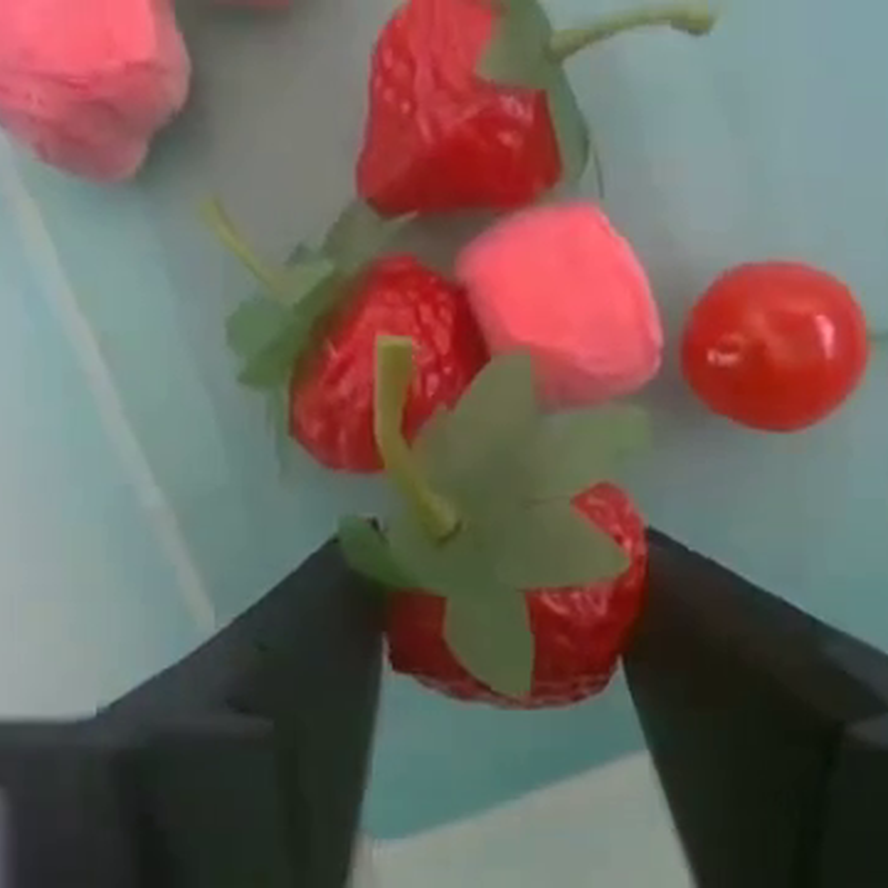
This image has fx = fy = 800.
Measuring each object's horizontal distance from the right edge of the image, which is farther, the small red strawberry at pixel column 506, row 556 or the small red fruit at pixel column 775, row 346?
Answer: the small red strawberry
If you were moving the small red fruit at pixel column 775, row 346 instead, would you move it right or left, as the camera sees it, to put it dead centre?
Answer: left
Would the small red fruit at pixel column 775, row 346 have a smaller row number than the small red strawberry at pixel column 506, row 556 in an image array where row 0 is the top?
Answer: yes
